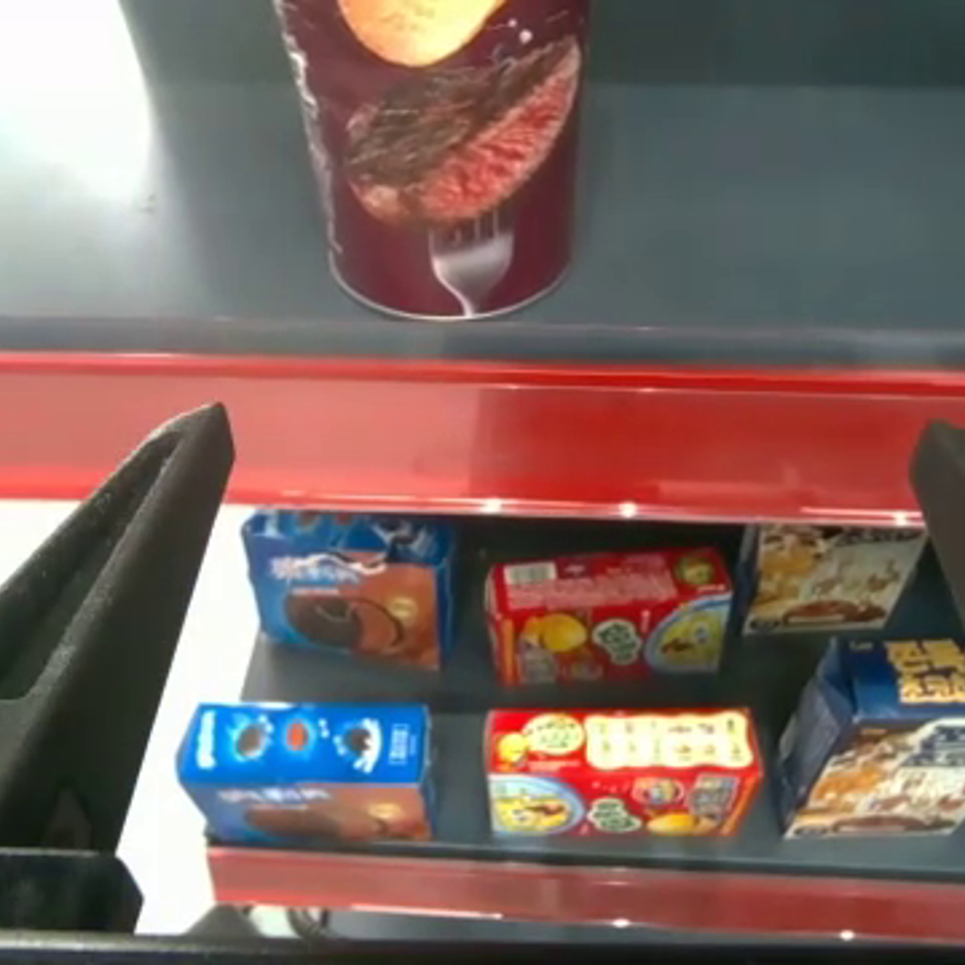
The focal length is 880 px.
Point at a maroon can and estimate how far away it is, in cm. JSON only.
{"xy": [438, 79], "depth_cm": 17.2}
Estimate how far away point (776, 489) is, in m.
0.220
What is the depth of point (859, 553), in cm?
52.8
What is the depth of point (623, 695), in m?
0.543
